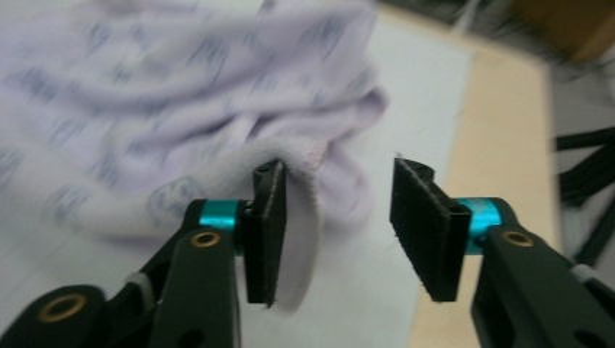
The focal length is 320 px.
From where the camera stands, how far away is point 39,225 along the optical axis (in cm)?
18.4

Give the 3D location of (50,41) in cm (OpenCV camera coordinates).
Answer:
(-19.1, -9.8, 23.3)

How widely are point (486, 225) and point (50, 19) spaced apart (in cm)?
31.6

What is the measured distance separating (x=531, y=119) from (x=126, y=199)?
0.383m

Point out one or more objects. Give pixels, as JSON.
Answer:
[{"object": "towel", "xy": [182, 109]}]

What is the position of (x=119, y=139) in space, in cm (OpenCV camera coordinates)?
(-12.1, -2.2, 20.3)

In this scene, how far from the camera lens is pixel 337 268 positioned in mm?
193

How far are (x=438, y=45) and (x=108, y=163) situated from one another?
1.180 ft

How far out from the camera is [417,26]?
0.424 metres

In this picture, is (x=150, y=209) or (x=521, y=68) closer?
(x=150, y=209)

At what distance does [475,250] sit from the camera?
74 millimetres

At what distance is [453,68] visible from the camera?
1.131 feet

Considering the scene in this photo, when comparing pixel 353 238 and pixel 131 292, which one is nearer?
pixel 131 292

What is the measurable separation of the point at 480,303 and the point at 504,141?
0.279 meters

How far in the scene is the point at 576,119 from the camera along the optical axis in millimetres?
1406

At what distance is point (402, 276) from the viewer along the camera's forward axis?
19.6cm

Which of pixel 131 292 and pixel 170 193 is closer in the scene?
pixel 131 292

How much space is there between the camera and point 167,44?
0.219m
